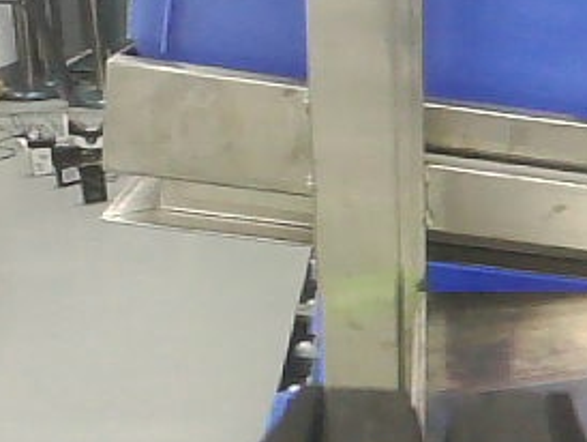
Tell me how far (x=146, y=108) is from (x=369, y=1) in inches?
6.53

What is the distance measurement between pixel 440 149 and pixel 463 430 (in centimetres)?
54.2

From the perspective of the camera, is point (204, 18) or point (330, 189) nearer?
point (330, 189)

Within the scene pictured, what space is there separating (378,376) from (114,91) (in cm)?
23.1

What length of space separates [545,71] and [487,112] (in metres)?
0.056

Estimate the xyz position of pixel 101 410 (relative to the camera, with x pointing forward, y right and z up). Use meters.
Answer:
(2.166, -0.378, -0.377)

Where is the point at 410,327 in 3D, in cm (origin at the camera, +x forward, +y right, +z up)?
(60.9, 6.7, -6.2)

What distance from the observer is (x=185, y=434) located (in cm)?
202.8

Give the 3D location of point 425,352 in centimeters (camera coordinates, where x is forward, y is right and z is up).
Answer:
(55.1, 6.9, -6.9)

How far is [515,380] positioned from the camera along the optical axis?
0.495 metres

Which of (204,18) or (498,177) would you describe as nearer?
(498,177)

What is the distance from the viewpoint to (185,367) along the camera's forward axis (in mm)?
2305

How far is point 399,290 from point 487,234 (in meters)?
0.062

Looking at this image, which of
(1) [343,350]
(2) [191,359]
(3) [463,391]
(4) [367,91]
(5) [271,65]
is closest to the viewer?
(3) [463,391]

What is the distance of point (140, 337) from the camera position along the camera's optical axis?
2.475 m

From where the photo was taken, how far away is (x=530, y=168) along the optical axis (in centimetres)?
62.8

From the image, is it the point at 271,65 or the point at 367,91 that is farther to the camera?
the point at 271,65

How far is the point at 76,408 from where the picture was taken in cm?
218.7

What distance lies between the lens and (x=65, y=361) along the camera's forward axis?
240.1 cm

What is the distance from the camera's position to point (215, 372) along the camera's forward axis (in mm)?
2275

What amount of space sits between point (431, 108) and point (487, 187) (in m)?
0.063

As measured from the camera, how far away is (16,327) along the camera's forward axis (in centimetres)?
263.4

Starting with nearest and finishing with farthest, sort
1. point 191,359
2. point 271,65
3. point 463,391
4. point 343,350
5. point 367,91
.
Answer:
point 463,391
point 367,91
point 343,350
point 271,65
point 191,359
